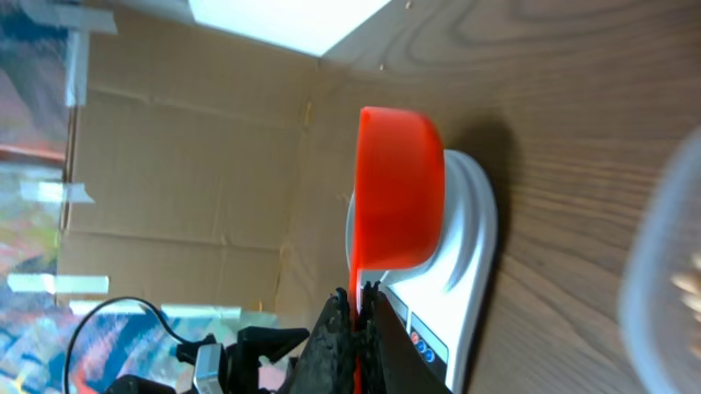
Where along the depth axis is the surface at (438, 123), counting from the camera?
[A] 25.3 centimeters
[B] 39.7 centimeters
Answer: B
If I drew a straight line from the surface at (296, 22) to the surface at (647, 59), how long would it be?
[A] 74.2 centimeters
[B] 35.7 centimeters
[C] 154.0 centimeters
Answer: A
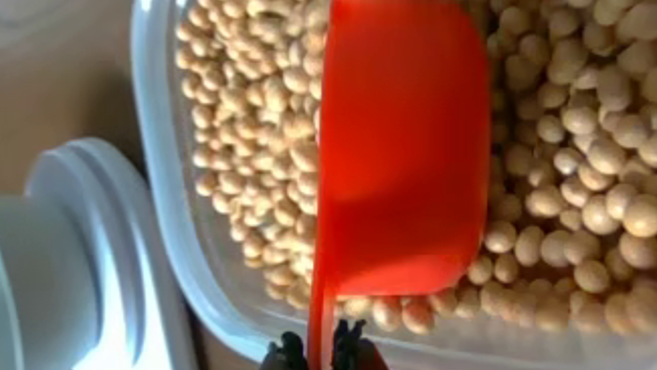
Where along the depth axis is the surface at (43, 316), counting from the camera?
[A] 59.3 centimeters
[B] 32.0 centimeters
[C] 110.1 centimeters
[D] 204.4 centimeters
Answer: B
If I drew a straight line from the surface at (43, 316) to the surface at (51, 185), how long would it be?
[A] 85.7 centimeters
[B] 39.7 centimeters
[C] 8.5 centimeters
[D] 18.4 centimeters
Answer: C
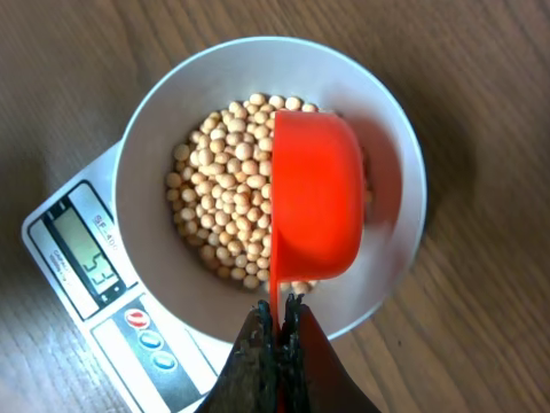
Where along the depth axis is the surface at (205, 210), counting from the camera?
[A] 17.5 centimeters
[B] 8.0 centimeters
[C] 38.3 centimeters
Answer: A
If I drew a straight line from the surface at (20, 33) to the surface at (196, 347), how long would it be?
[A] 7.1 centimeters
[B] 12.8 centimeters
[C] 23.1 centimeters
Answer: C
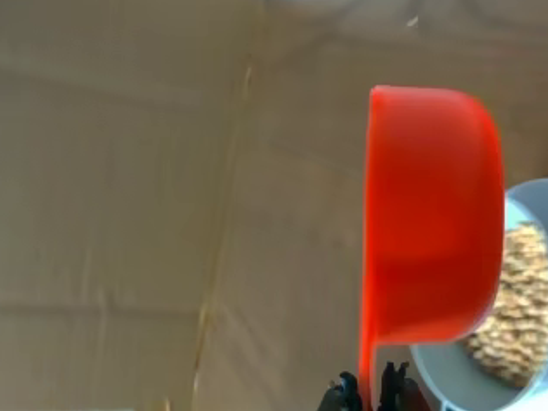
Where along the depth axis is the surface at (146, 245), counting from the camera?
[A] 220.3 centimeters
[B] 103.4 centimeters
Answer: B
If I drew a straight line from the surface at (97, 222) to the surface at (134, 326), how long would it be?
[A] 11.3 centimeters
[B] 20.1 centimeters
Answer: B
